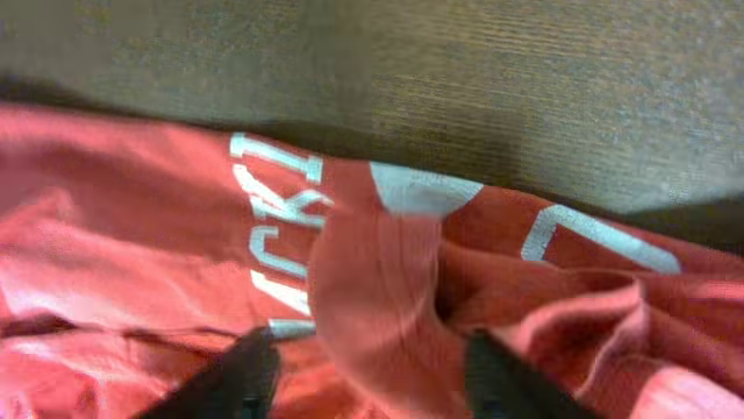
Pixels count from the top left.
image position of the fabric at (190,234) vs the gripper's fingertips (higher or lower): higher
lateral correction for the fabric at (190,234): left
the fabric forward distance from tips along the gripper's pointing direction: 2.3 inches
